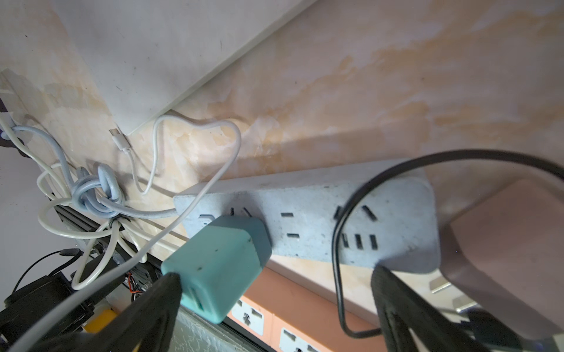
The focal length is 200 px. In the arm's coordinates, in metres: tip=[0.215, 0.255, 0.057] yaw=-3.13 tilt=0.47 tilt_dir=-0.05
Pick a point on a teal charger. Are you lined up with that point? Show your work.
Teal charger: at (218, 263)
Going straight down, the gripper lands at: (297, 248)
Offset right in the picture ~ -0.027 m
Offset up in the picture ~ 0.009 m, ignoring height (the point only appears below the landing spot because of the viewpoint)
Picture right, in the arm's axes = (cos(yaw), sin(yaw)) = (cos(-3.13), sin(-3.13)) = (-1.000, -0.012)
Picture up, in the arm's axes = (-sin(yaw), cos(yaw)) = (0.012, -1.000)
Move = offset right * picture right + offset up * picture up = -0.027 * (-1.000, -0.012) + 0.009 * (0.012, -1.000) = (0.027, -0.009) m
Target = tip + move = (0.215, 0.255) + (0.027, -0.009) = (0.242, 0.246) m
Distance to move = sqrt(0.027**2 + (-0.009)**2) = 0.028 m
Lined up (within 0.02 m)? 0.028 >= 0.02, so no
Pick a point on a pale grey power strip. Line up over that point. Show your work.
Pale grey power strip: at (390, 232)
Going straight down, the gripper lands at: (297, 248)
Offset right in the picture ~ 0.042 m
Offset up in the picture ~ 0.027 m
Picture right, in the arm's axes = (cos(yaw), sin(yaw)) = (cos(-3.13), sin(-3.13)) = (-1.000, -0.012)
Picture up, in the arm's axes = (-sin(yaw), cos(yaw)) = (0.012, -1.000)
Move = offset right * picture right + offset up * picture up = 0.042 * (-1.000, -0.012) + 0.027 * (0.012, -1.000) = (-0.042, -0.028) m
Target = tip + move = (0.215, 0.255) + (-0.042, -0.028) = (0.173, 0.227) m
Distance to move = sqrt((-0.042)**2 + (-0.028)**2) = 0.050 m
Lined up before the move (within 0.02 m)? 0.050 >= 0.02, so no
